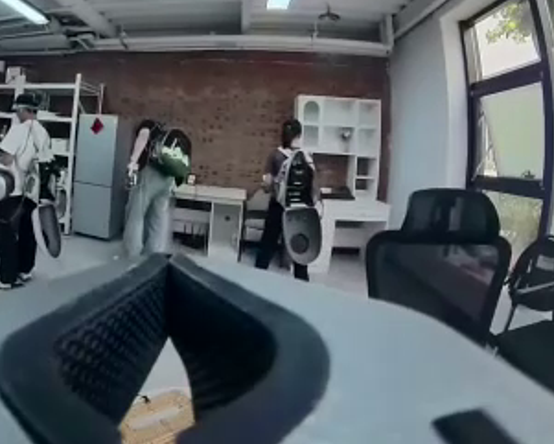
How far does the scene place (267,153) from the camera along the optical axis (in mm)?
3537

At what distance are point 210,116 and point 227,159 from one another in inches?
23.37

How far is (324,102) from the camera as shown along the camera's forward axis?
125.67 inches

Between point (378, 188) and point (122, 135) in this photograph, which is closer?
point (122, 135)

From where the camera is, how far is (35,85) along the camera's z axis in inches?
90.26

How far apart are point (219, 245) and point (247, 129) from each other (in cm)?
146.5

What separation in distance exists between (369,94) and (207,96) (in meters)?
2.120

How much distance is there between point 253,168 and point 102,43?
261.3 centimetres

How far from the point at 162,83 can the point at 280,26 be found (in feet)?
5.847

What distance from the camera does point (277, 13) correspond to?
2.784 meters

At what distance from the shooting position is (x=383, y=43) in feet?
9.994

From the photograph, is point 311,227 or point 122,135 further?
point 122,135

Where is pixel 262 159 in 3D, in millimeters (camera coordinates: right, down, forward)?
(-165, -773, 3549)

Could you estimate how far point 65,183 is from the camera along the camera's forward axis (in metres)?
2.734

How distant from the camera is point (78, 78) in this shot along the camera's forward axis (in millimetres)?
2350

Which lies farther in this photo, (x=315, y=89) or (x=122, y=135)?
(x=315, y=89)

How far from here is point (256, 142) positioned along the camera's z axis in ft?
11.431

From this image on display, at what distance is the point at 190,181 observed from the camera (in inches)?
138.90

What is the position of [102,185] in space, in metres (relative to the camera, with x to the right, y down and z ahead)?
(-1.987, -0.324, 2.812)

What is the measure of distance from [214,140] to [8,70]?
10.462ft

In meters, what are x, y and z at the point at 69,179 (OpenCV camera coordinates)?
(-2.445, -0.359, 2.720)
